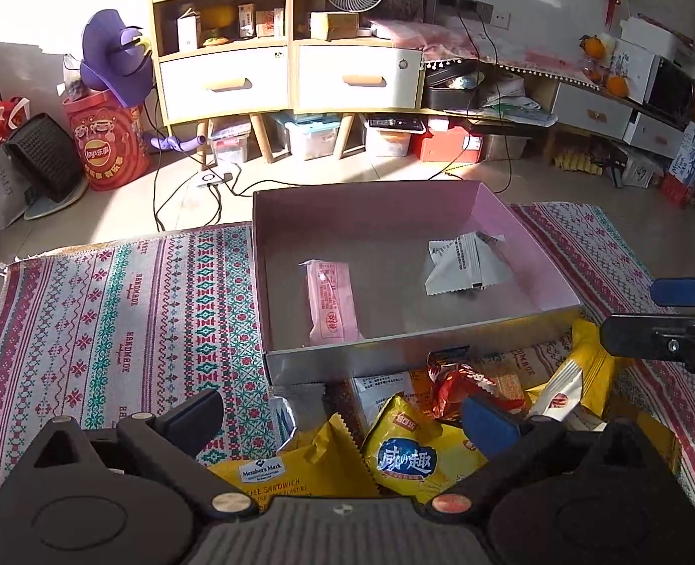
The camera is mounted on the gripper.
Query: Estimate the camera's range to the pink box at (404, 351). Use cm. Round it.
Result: Estimated at 24 cm.
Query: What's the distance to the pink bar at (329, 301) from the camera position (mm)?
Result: Estimated at 268 mm.
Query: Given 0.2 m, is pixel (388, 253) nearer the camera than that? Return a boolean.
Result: False
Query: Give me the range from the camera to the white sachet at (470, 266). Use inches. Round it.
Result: I'd say 12 in.
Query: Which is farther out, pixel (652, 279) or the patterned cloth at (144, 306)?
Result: Pixel (652, 279) lies farther out.
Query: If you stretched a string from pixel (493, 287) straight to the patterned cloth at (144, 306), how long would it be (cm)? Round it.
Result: About 32 cm apart.
